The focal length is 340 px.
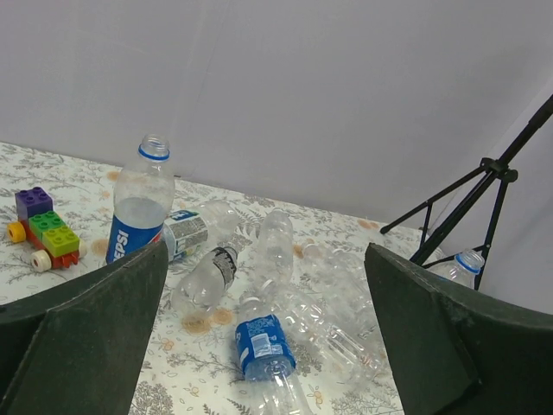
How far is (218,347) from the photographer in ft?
1.463

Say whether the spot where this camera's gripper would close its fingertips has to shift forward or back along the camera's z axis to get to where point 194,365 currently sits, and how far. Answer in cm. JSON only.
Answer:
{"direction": "forward", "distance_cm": 26.4}

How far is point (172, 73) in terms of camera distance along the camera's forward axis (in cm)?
62.3

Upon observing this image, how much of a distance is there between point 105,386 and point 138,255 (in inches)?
1.74

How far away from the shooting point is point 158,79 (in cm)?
62.3

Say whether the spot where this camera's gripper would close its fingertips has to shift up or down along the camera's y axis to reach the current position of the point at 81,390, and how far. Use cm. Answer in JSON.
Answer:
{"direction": "down", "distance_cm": 2.8}

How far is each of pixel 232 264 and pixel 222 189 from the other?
0.982 feet

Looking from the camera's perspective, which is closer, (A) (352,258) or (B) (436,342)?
(B) (436,342)

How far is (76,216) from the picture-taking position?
0.538m

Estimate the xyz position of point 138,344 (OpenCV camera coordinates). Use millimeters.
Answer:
(-47, 48, 121)

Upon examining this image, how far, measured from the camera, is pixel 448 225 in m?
0.658

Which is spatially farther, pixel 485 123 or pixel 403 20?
pixel 485 123

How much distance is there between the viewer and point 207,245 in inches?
21.71

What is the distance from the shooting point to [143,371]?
1.258 ft

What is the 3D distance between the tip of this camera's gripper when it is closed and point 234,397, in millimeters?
325

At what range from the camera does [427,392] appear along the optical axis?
9.2 centimetres

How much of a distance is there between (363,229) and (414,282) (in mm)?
808

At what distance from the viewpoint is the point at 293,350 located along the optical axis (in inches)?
19.15

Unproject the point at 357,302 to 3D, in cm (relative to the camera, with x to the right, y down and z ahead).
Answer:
(16.3, 17.0, 62.9)

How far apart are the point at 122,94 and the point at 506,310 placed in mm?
679

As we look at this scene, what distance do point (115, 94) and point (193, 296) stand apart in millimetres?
417

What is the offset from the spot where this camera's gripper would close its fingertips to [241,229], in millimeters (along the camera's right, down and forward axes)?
(-55, 20, 529)

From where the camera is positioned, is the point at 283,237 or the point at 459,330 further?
the point at 283,237

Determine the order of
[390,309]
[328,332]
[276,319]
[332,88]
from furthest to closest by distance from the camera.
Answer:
[332,88] → [328,332] → [276,319] → [390,309]

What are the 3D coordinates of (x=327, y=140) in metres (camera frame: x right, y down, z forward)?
(0.136, -0.163, 0.790)

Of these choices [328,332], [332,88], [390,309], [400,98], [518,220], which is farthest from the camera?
[518,220]

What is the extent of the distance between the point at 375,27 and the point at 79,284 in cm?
72.9
